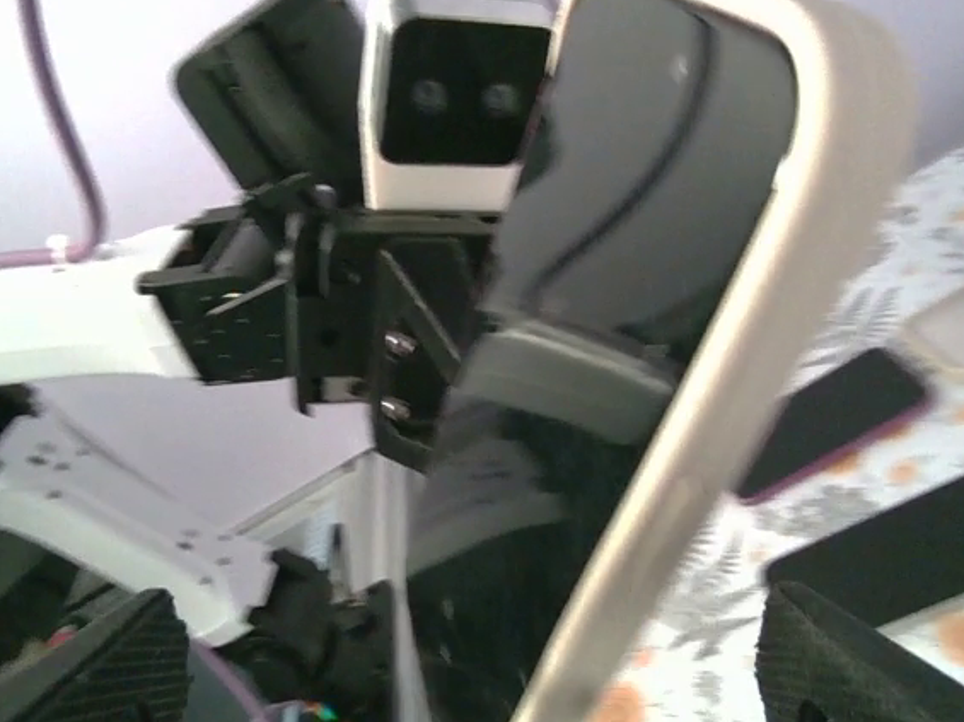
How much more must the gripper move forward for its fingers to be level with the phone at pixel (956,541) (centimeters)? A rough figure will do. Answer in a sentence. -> The phone at pixel (956,541) lies ahead of the gripper tips, along the gripper axis, by 27 centimeters.
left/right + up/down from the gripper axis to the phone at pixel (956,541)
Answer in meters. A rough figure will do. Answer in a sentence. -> The in-plane displacement from the gripper axis to the phone at pixel (956,541) amounts to 0.27 meters right and 0.19 meters down.
